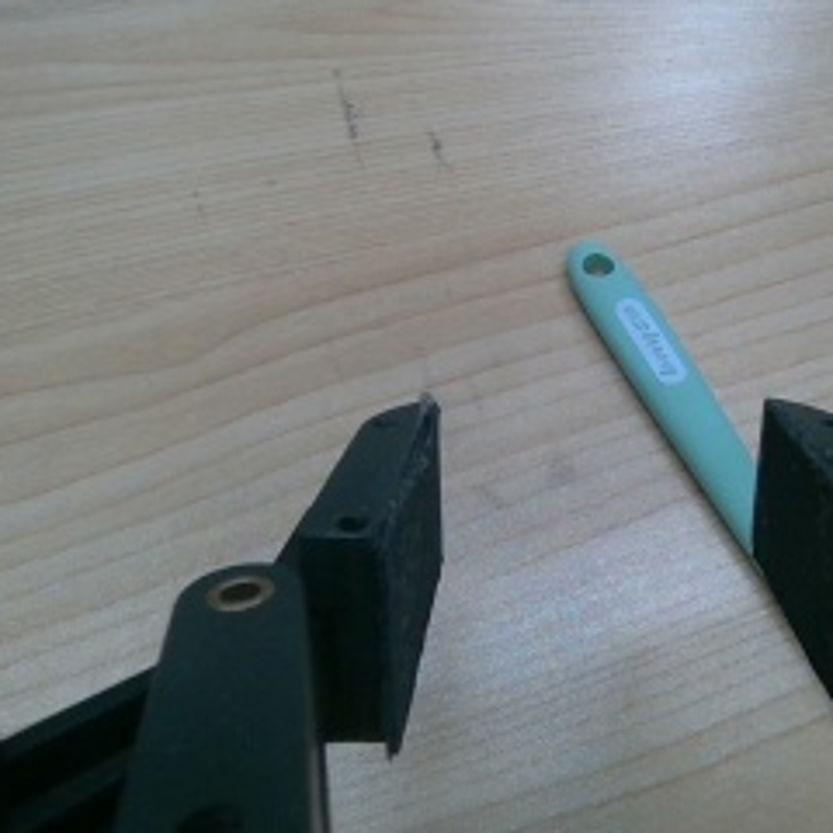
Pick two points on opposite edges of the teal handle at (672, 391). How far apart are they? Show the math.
Physical size ≈ 1.4 cm
Endpoints: (646, 409), (699, 375)
Size in pixels = √((699 − 646)² + (409 − 375)²) = 63 px
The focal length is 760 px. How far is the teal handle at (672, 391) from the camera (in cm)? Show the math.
Distance = focal length × physical size / size in pixels = 760 × 1.4 / 63 = 16.9 cm
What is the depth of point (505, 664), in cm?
14.1
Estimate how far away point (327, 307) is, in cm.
17.8
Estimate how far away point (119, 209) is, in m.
0.190
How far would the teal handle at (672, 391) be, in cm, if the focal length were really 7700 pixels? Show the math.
Distance = focal length × physical size / size in pixels = 7700 × 1.4 / 63 = 171.1 cm
